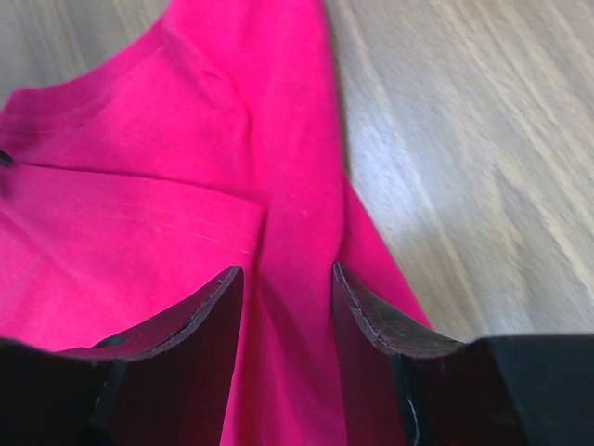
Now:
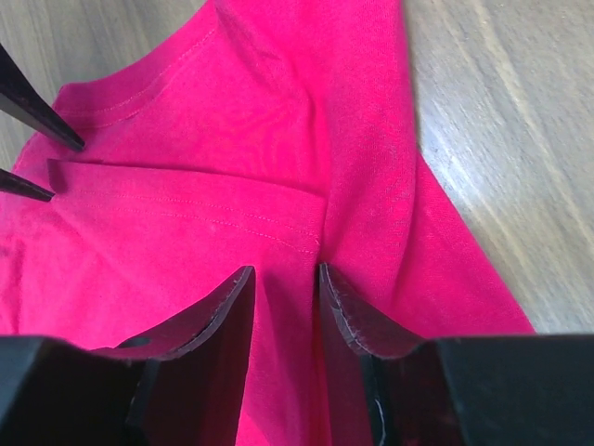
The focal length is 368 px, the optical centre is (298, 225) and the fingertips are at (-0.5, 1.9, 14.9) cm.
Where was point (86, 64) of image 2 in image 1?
[22, 73]
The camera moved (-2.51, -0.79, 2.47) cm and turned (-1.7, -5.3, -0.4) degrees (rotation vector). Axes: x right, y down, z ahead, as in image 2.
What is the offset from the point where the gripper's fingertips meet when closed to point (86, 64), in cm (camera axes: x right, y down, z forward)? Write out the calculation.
Same point in image 1: (22, 73)
Lens distortion: small
Corrected for the turn = (22, 73) rotated by (1.7, 5.3, 0.4) degrees = (70, 68)
Parallax in x = 70 - 86 = -16 px
Pixels from centre = 70 - 298 = -228 px
Depth = (focal length * move right - pixels from centre * move ahead) / parallax = (368 * (-2.51) - (-228) * 2.47) / (-16) = (-923.68 - (-563.16)) / (-16) = -360.52 / (-16) = 22.5 cm
Right of the camera ≈ -13.1 cm
Down from the camera ≈ -10.0 cm
Offset = (right, down, depth) - fingertips = (-13.1, -10.0, 22.5) - (-0.5, 1.9, 14.9) = (-12.6, -11.9, 7.6) cm
Between the fingers? no
